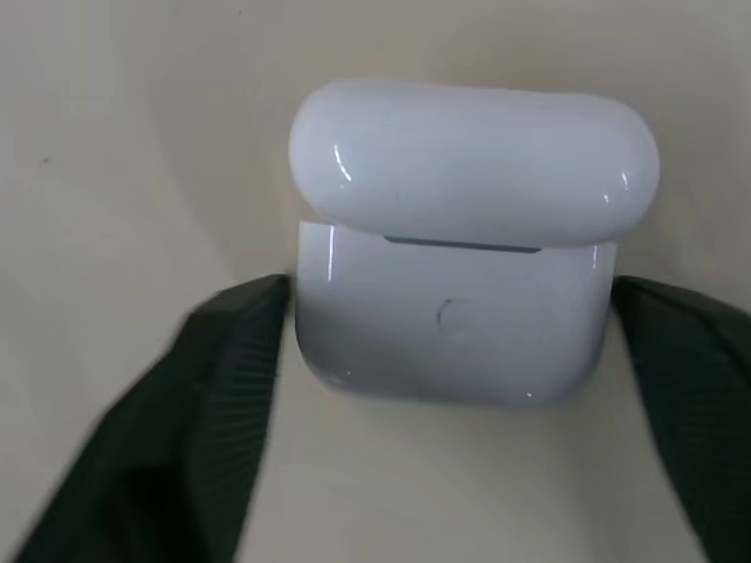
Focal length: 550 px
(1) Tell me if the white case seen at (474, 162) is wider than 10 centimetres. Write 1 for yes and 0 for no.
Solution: 0
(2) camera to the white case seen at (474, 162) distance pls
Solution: 7.3 centimetres
